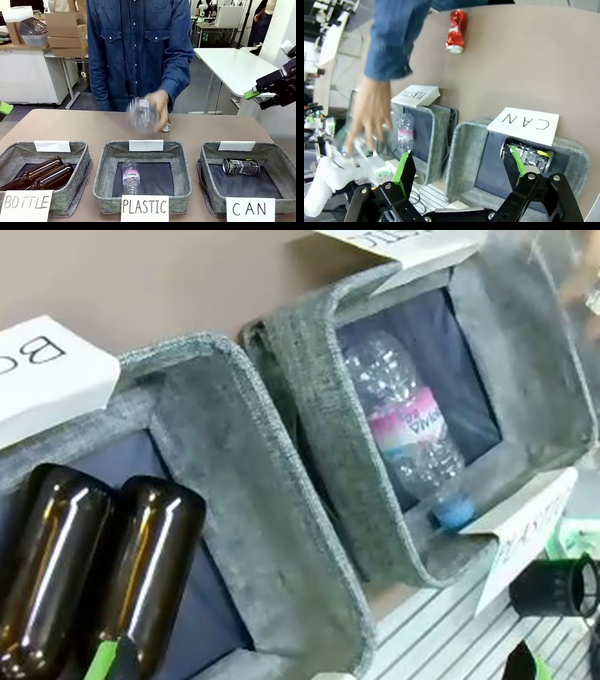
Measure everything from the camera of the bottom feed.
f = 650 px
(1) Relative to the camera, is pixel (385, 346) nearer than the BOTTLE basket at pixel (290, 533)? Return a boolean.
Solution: False
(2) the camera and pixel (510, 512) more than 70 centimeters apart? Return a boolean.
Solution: False
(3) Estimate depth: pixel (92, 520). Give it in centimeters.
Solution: Close to 33.6 centimeters.
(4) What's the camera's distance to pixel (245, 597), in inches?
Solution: Looks like 16.8 inches.
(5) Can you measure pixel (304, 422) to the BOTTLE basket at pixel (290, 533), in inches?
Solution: approx 3.5 inches
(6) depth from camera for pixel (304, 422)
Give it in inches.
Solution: Roughly 17.4 inches.
